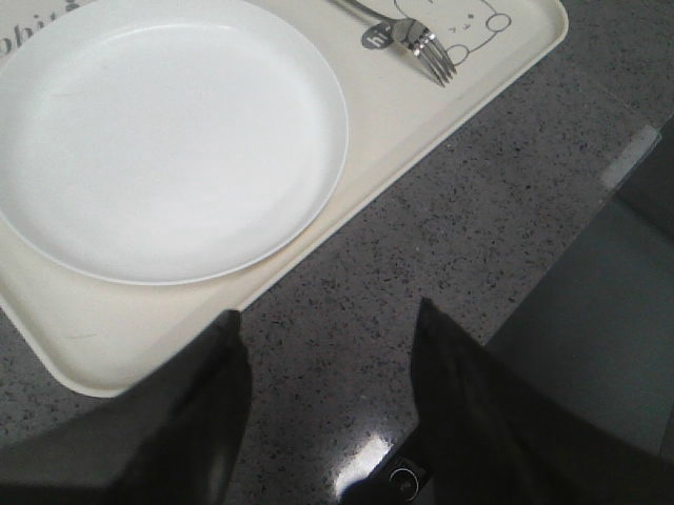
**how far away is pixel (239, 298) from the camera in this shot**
about 25 cm

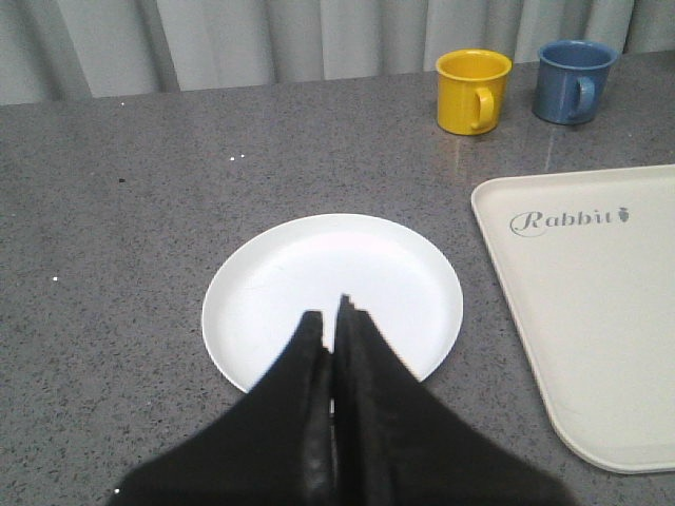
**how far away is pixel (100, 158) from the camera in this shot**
about 58 cm

